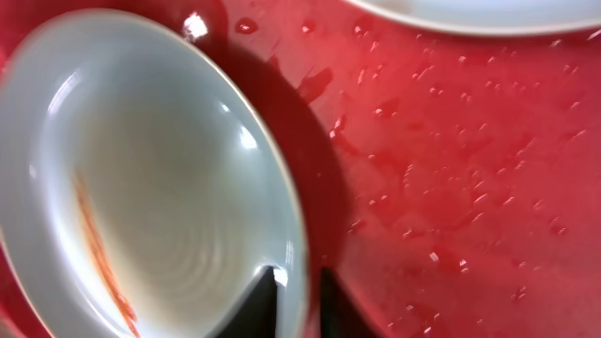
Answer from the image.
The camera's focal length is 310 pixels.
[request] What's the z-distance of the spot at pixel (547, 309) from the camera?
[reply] 9.8 cm
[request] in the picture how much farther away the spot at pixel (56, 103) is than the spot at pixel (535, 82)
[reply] 4.7 cm
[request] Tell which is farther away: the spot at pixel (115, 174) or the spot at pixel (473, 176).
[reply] the spot at pixel (115, 174)
